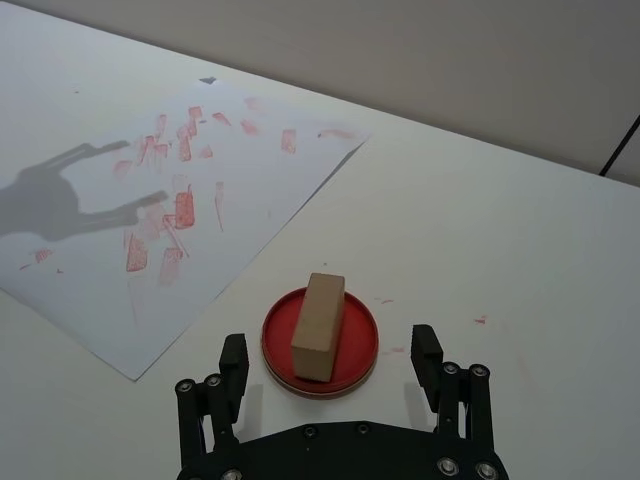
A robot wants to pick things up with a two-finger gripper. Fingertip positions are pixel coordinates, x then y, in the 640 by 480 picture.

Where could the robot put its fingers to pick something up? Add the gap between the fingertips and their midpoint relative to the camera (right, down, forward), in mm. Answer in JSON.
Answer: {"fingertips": [[242, 327], [398, 342]], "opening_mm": 86, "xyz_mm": [-1, 52, 215]}

